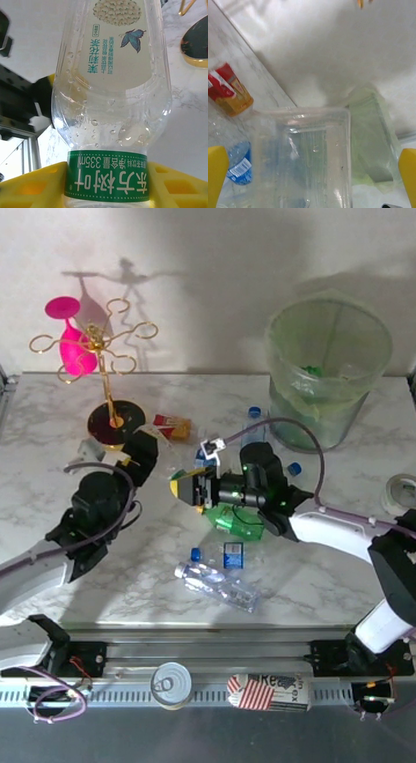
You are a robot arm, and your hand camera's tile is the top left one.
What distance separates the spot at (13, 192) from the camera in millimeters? 61
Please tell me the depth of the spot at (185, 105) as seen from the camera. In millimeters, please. 301
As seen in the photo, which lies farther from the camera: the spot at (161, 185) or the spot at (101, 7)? spot at (101, 7)
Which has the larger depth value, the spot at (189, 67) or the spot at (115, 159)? spot at (189, 67)
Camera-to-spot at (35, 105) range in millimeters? 172
